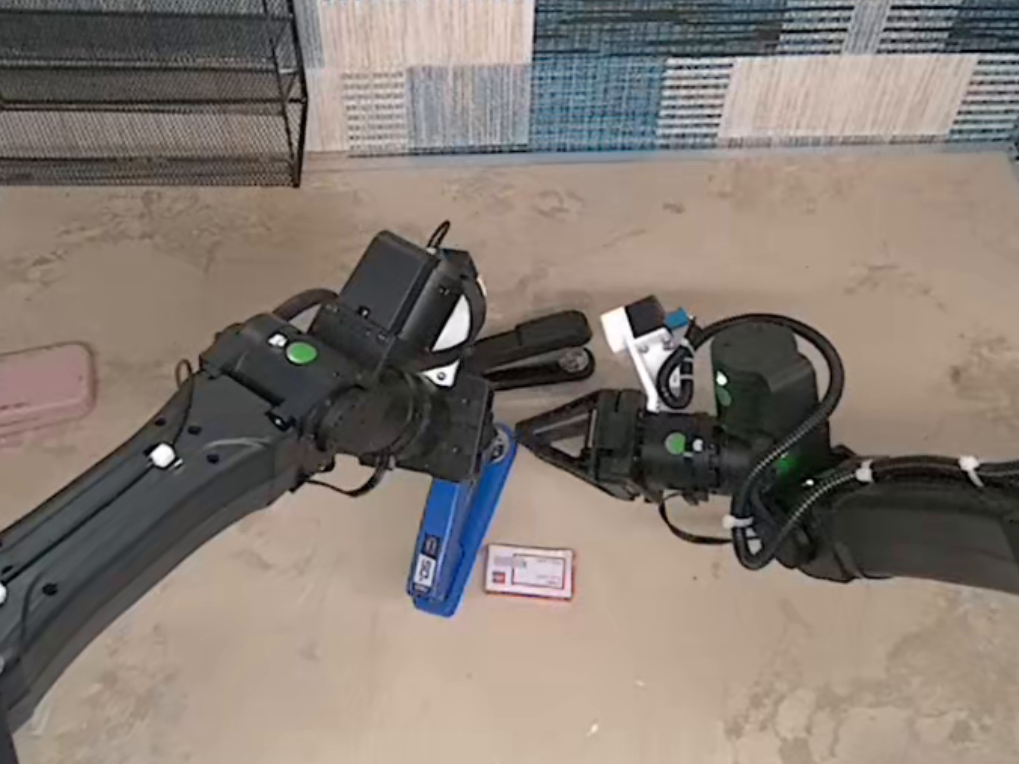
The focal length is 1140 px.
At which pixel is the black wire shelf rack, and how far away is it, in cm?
(71, 17), 113.1 cm
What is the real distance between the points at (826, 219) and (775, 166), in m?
0.082
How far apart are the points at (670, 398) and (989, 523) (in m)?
0.292
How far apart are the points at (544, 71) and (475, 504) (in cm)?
52.7
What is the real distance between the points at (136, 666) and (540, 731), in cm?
31.3
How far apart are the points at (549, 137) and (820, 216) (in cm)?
30.1
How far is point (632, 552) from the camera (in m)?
0.966
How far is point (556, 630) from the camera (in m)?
0.935
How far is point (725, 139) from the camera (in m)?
1.286
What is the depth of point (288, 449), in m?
0.559
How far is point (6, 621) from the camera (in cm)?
45.0
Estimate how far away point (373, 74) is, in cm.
120.1
